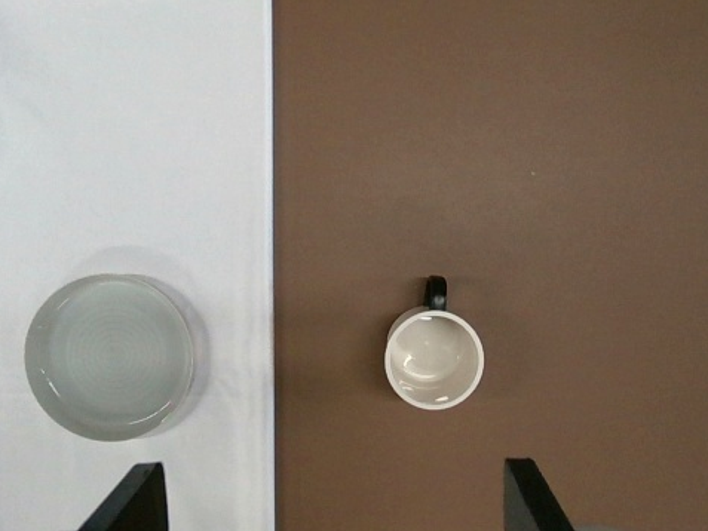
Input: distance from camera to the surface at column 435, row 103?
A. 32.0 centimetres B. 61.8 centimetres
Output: B. 61.8 centimetres
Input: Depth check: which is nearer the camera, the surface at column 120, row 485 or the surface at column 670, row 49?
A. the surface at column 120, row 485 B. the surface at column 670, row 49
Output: A. the surface at column 120, row 485
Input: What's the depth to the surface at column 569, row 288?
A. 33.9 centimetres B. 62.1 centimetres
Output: B. 62.1 centimetres
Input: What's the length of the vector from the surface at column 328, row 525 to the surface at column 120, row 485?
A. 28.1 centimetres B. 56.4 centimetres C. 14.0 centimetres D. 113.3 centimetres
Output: B. 56.4 centimetres
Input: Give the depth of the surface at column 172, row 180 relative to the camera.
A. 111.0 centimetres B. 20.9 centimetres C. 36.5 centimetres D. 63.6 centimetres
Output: D. 63.6 centimetres
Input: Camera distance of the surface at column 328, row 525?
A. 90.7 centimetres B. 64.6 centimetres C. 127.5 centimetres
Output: B. 64.6 centimetres
